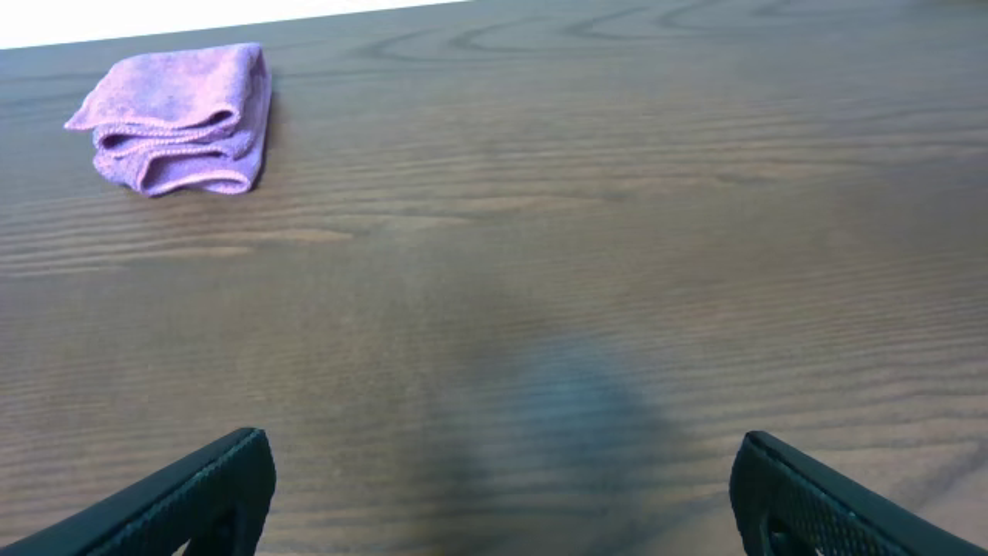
the purple cloth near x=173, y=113 left-right relation to gripper - Left.
wrist cam up-down from the gripper's centerline to the purple cloth - 2.6 centimetres up.
the purple cloth forward separation from fingertips along the gripper's pointing direction - 27.3 centimetres.
